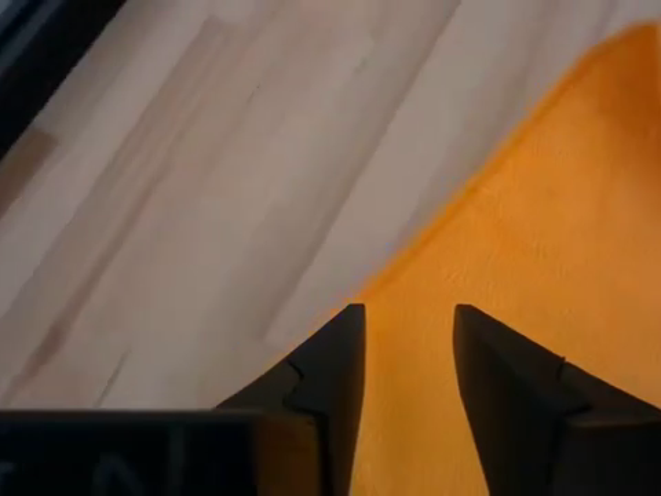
camera depth of the orange towel at (624, 239) ... 14.6 cm
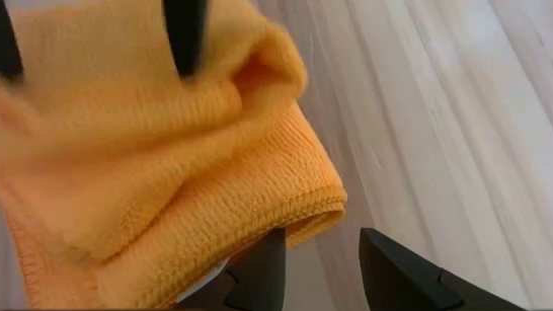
camera depth of the orange towel at (144, 167) ... 9.5 cm
